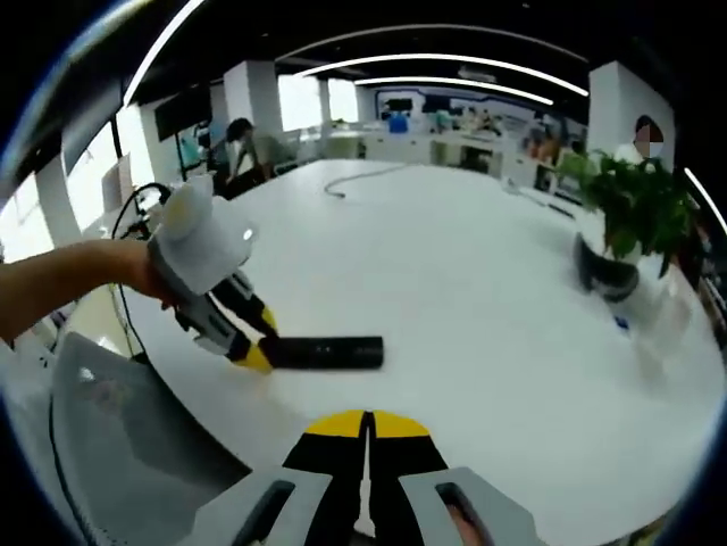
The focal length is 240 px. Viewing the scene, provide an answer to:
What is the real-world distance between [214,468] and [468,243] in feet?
1.74

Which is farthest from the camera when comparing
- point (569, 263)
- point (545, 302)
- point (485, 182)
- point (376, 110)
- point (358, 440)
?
point (376, 110)

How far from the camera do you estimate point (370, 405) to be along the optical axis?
22.1 cm

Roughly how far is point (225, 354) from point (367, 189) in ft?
2.13

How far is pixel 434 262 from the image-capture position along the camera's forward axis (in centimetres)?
39.5

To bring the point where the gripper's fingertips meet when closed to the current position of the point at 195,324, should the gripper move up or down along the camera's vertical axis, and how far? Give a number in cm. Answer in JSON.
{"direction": "up", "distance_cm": 2.9}

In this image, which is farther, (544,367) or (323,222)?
(323,222)

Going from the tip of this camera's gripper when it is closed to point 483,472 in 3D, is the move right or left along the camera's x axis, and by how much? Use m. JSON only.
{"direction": "right", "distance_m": 0.097}

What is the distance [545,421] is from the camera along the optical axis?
17.8 centimetres

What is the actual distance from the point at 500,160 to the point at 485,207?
6.941ft

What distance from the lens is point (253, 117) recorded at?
262.8 centimetres

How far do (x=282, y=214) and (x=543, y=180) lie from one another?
8.331 ft

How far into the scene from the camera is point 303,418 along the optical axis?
0.21m

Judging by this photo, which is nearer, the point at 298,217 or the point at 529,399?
the point at 529,399

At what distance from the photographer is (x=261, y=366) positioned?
23.6 cm

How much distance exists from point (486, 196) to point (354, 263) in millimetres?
554

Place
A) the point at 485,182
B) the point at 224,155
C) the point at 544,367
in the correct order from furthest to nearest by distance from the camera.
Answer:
the point at 224,155 → the point at 485,182 → the point at 544,367

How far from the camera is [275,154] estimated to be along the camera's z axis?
187.7 centimetres

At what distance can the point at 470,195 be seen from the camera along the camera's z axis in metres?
0.67

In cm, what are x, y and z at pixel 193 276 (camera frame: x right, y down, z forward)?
(-11.9, -1.1, 13.6)

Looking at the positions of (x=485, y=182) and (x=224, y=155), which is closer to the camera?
(x=485, y=182)

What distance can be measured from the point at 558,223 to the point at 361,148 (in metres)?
2.70

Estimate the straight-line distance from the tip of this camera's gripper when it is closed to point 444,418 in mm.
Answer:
121

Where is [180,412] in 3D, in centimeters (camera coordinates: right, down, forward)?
(-22.3, 14.3, 19.9)

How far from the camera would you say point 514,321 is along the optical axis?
28.7cm

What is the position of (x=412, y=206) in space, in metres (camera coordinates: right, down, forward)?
(0.123, -0.225, 0.585)

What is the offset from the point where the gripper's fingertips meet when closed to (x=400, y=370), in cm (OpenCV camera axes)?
(2.7, 2.8, 12.2)
